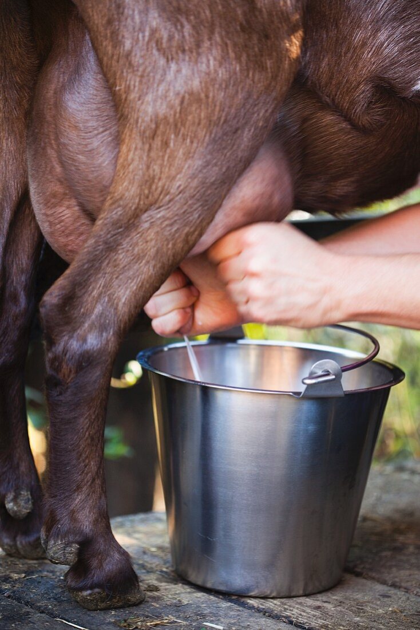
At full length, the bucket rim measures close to 11 inches.
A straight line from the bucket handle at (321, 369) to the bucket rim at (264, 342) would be 9 inches long.
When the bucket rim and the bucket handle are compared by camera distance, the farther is the bucket rim.
